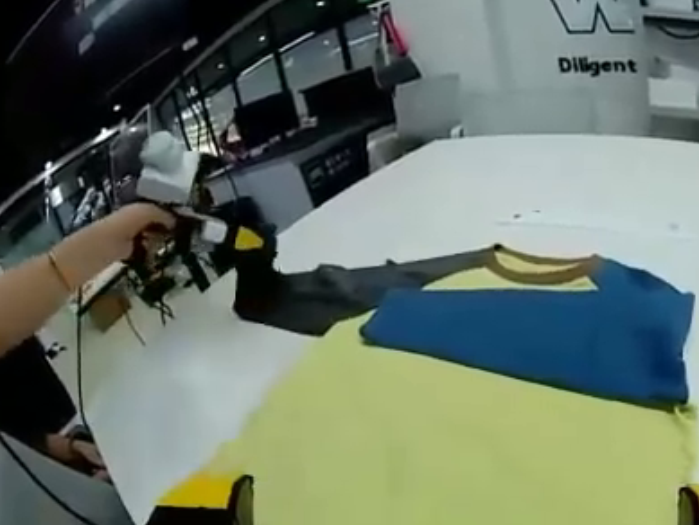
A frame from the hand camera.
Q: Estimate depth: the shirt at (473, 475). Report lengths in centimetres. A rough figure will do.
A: 20
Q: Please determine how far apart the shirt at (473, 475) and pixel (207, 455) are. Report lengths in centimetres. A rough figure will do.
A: 24
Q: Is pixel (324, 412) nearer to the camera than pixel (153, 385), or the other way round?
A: pixel (324, 412)
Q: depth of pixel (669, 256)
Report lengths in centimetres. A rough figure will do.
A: 31
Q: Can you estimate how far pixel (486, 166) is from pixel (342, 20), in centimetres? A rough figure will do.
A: 339
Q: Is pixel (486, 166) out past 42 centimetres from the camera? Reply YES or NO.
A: YES
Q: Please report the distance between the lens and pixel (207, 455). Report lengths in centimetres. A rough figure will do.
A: 31
